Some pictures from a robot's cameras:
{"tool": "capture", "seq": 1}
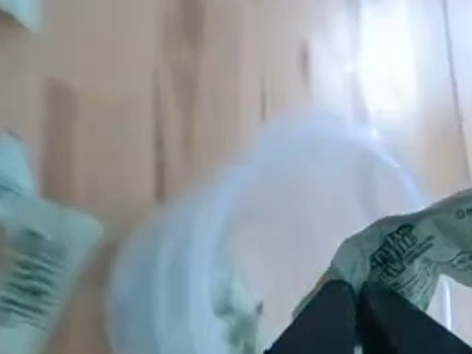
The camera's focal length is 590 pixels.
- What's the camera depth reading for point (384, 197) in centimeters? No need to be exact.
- ~20 centimeters
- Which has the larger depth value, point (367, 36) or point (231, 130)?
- point (367, 36)
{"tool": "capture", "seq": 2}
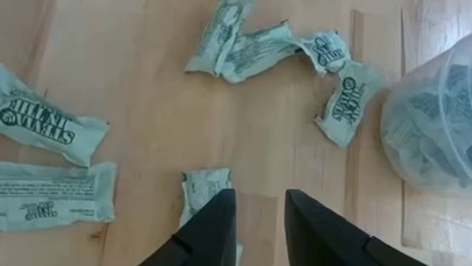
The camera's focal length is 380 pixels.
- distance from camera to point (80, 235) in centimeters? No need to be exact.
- ~17 centimeters
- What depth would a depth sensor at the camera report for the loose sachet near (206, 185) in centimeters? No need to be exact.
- ~19 centimeters
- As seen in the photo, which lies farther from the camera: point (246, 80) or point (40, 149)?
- point (246, 80)
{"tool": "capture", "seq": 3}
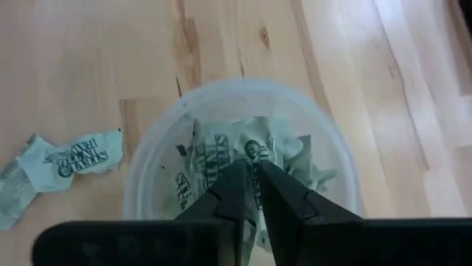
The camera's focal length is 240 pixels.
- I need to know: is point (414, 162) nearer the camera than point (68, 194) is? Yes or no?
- no
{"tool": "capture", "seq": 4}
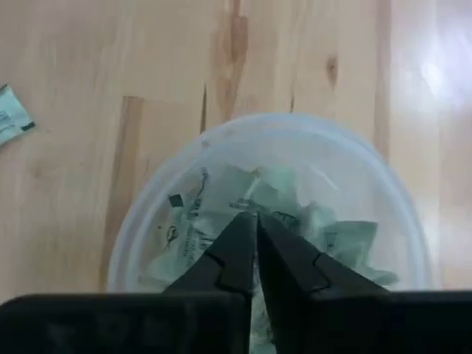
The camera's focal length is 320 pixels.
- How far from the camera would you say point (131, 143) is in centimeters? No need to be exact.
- ~17 centimeters
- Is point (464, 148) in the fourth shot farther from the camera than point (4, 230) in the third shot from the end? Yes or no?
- yes
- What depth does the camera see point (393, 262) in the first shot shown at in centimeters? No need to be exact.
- ~11 centimeters
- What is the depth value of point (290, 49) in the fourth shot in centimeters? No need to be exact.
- ~20 centimeters
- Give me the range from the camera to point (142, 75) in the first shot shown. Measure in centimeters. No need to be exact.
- ~24 centimeters
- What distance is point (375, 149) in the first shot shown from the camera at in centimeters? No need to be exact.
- ~19 centimeters
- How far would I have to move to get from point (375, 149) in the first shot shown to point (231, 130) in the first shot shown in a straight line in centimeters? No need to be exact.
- ~9 centimeters
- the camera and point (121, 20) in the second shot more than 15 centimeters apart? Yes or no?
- yes
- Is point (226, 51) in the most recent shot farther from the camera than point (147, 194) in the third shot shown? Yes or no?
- yes
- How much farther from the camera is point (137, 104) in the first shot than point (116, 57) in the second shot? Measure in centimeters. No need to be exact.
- 4 centimeters
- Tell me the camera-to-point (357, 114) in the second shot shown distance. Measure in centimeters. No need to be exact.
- ~23 centimeters
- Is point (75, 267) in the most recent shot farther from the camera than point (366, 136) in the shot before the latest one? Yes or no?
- no
